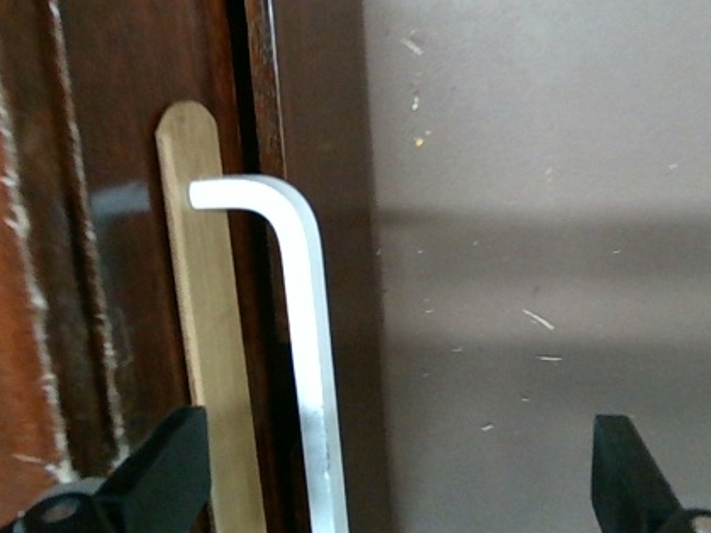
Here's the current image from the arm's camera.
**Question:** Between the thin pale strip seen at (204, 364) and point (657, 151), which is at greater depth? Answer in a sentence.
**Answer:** Of the pair the thin pale strip seen at (204, 364) and point (657, 151), the one farther out is point (657, 151).

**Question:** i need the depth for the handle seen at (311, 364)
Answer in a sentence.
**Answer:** The scene depth at the handle seen at (311, 364) is 18.3 centimetres.

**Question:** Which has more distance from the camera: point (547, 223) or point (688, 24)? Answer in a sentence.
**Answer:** Of point (688, 24) and point (547, 223), the camera is farther from point (547, 223).

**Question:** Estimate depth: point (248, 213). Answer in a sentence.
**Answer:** Seen from the camera, point (248, 213) lies at a depth of 19.1 centimetres.

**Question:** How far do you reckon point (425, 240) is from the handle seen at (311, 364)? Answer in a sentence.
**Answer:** Measured in 3D, the distance from point (425, 240) to the handle seen at (311, 364) is 15.6 centimetres.

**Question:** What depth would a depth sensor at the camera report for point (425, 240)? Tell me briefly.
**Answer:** From the lens, point (425, 240) is about 32.7 centimetres away.

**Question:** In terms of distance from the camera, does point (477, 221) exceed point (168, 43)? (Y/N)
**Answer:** Y

